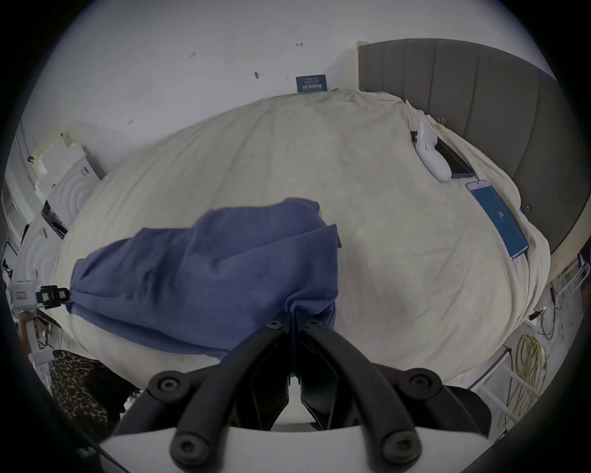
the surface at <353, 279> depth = 15.6 centimeters
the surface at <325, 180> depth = 24.1 centimeters
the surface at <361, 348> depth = 12.1 centimeters
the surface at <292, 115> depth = 44.8 centimeters
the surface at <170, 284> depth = 16.8 centimeters
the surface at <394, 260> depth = 15.8 centimeters
